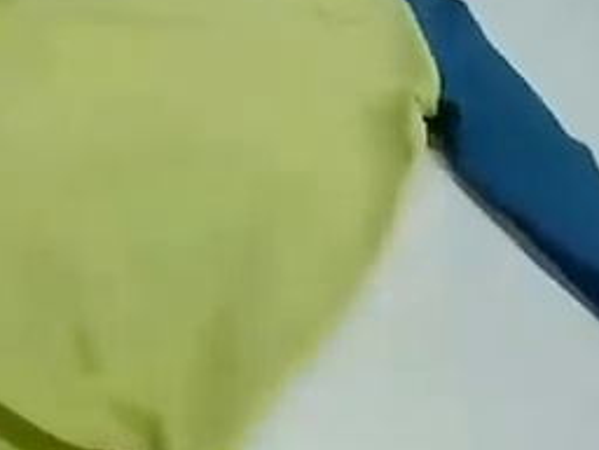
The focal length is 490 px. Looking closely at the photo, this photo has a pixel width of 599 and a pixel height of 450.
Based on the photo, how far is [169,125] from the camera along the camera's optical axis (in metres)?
0.191

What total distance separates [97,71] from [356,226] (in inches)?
5.04

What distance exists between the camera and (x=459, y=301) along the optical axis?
204mm

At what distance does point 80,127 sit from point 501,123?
8.96 inches

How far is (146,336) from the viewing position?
0.463 feet

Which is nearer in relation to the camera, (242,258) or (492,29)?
(242,258)

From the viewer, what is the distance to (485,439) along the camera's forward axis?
17.5 centimetres

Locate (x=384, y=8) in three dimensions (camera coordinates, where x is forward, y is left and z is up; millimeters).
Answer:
(291, -61, 134)

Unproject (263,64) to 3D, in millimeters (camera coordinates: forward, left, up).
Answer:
(228, 15, 76)

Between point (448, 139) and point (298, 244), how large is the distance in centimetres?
11.5

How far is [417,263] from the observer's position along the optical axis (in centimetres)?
20.6

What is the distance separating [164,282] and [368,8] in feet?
0.719

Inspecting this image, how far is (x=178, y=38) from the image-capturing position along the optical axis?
222 millimetres

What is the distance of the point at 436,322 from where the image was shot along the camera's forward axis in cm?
19.5

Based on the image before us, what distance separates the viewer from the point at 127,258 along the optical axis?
15.4 cm

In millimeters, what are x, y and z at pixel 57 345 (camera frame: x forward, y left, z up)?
(131, 70, -37)

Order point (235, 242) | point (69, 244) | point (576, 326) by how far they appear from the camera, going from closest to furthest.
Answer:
point (69, 244) → point (235, 242) → point (576, 326)

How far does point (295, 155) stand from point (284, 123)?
19 mm

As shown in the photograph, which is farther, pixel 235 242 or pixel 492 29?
pixel 492 29

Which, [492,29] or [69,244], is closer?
[69,244]

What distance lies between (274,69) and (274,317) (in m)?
0.124

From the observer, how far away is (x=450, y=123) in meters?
0.249

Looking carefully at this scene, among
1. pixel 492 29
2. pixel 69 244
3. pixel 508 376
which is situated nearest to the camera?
pixel 69 244
